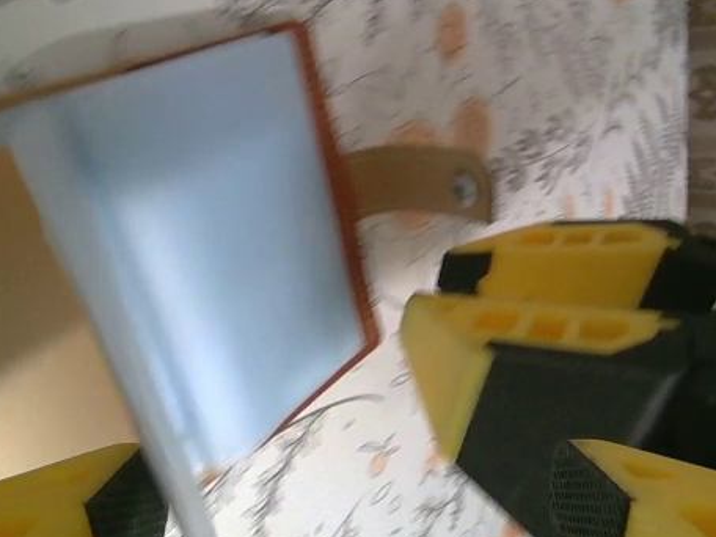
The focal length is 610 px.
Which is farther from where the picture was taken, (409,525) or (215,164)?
(409,525)

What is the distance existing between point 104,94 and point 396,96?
10.4 cm

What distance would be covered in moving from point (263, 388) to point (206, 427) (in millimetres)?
20

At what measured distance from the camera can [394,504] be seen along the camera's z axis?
23.1cm

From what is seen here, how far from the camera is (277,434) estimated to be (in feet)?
0.588

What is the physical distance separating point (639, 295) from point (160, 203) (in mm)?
128

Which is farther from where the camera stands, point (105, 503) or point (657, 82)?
point (657, 82)

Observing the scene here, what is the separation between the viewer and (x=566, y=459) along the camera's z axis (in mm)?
90

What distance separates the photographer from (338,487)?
0.205m

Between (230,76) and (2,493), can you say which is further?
(230,76)

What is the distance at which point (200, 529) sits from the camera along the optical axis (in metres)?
0.162

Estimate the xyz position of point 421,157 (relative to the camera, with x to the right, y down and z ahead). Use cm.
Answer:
(1.8, -3.2, 17.7)

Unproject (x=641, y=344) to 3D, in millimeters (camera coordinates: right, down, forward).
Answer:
(57, 15, 124)

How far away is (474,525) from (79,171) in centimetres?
23.8

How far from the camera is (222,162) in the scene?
14.7 cm

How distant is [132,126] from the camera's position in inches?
5.06

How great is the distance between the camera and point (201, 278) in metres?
0.145
